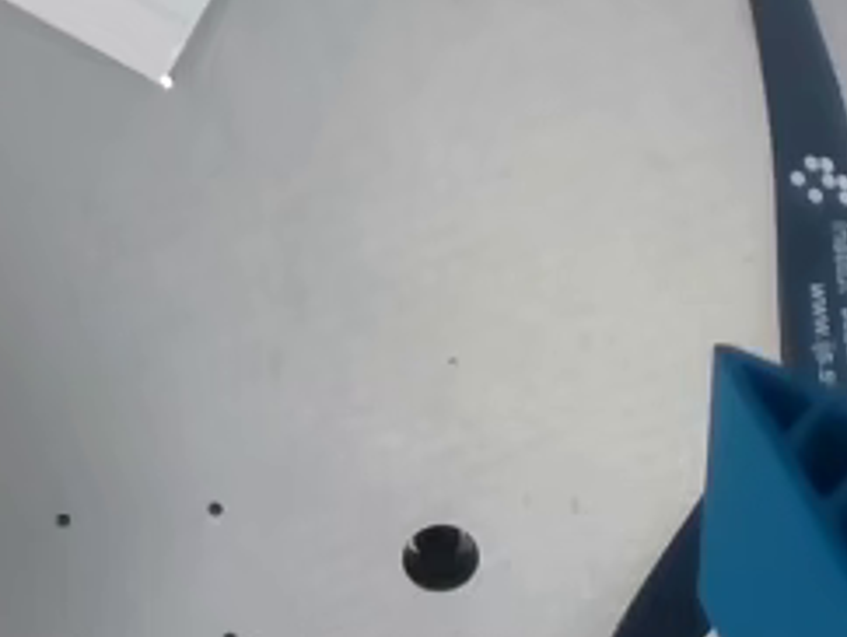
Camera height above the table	43.8 centimetres
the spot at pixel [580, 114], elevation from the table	0.0 centimetres
